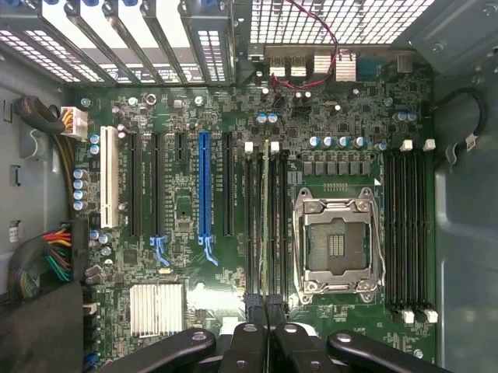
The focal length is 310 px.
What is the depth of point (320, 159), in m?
0.276
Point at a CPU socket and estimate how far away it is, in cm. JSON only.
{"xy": [338, 254], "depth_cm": 27.3}
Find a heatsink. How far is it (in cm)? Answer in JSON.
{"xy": [156, 305], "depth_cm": 26.3}
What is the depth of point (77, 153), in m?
0.272
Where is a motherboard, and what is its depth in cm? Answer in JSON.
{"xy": [226, 194], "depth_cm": 27.3}
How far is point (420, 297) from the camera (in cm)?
27.2
